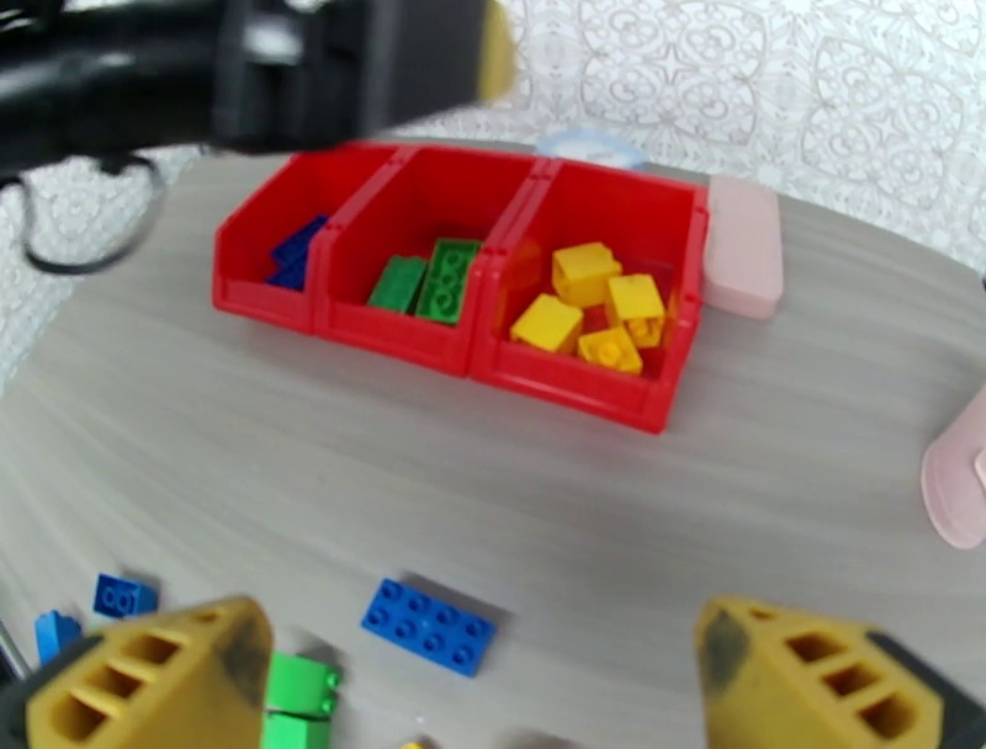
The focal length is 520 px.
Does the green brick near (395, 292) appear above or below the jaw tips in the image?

In the image, the green brick near (395, 292) is above the jaw tips.

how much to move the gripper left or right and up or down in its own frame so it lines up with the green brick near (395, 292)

The in-plane displacement from the gripper axis to the green brick near (395, 292) amounts to 71 mm to the left and 30 mm down.

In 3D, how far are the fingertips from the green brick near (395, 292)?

The gap is 311 mm.

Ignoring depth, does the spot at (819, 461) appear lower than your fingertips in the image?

No.

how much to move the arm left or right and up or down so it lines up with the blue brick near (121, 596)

Move 248 mm to the left and 159 mm down to align with the blue brick near (121, 596).

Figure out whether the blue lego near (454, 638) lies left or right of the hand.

I'm going with left.

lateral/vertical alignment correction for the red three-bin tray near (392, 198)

77 mm to the left and 34 mm up in the gripper frame.

